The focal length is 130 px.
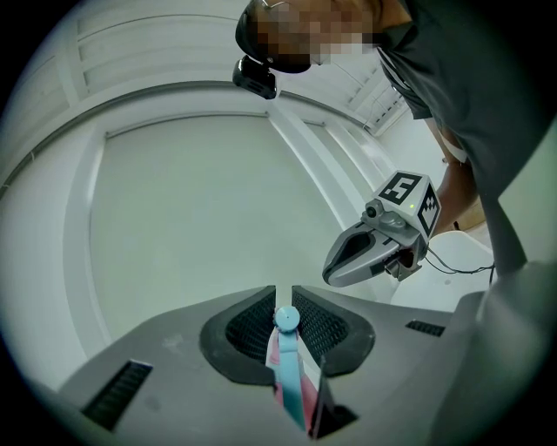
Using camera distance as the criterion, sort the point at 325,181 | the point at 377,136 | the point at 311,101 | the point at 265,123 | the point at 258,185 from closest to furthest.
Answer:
the point at 258,185 → the point at 325,181 → the point at 265,123 → the point at 311,101 → the point at 377,136

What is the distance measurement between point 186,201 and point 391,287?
1319 millimetres

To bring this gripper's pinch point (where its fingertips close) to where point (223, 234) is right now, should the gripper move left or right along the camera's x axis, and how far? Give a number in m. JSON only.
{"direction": "left", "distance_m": 0.268}

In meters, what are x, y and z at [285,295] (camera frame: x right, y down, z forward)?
(0.026, 0.354, 0.578)

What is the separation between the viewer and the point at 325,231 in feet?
2.682

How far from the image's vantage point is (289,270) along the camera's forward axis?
0.634m

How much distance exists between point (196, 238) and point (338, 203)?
0.871 metres

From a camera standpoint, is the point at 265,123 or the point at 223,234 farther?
the point at 265,123

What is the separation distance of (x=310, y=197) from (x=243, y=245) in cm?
54.9

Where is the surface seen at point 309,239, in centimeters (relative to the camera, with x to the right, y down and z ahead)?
(17.3, 10.2, 74.7)

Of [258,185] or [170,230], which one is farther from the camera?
[258,185]

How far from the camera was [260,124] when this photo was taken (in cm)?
101.7

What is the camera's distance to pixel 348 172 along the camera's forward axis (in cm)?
125.7

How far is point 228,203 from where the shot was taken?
0.640 metres

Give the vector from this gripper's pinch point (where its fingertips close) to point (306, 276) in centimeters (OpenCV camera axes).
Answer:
(13.5, 23.7, 54.5)

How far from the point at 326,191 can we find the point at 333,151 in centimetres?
76.6

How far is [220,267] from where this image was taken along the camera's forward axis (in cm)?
52.1

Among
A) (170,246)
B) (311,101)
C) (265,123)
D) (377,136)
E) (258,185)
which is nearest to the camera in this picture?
(170,246)

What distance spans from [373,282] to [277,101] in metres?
1.801

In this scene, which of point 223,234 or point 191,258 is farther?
point 223,234

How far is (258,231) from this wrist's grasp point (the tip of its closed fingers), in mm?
549

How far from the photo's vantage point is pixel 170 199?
0.529 metres

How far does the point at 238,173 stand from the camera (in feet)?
2.390

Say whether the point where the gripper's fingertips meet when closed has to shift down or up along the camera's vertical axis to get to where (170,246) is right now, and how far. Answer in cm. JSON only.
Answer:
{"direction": "down", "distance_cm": 5.6}

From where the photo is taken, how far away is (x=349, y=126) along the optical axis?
5.978 ft

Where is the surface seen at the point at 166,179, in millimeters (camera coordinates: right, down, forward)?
(-598, -226, 551)

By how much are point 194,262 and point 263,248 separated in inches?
12.44
